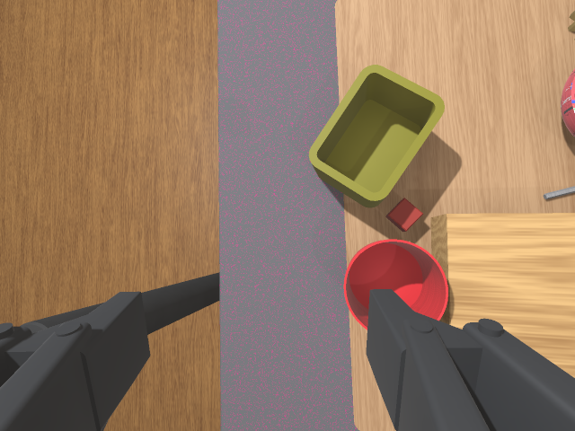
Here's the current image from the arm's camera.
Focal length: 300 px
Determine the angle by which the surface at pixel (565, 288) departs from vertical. ~90°
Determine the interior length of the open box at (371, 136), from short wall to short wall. ~4 inches
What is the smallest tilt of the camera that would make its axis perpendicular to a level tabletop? ~12°
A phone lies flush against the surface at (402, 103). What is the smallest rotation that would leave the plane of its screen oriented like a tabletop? ~90°
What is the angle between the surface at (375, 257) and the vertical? ~90°
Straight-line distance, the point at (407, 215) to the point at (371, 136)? ~4 inches
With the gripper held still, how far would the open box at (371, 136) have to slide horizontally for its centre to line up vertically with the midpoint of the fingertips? ~6 inches
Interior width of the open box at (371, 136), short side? ~3 inches
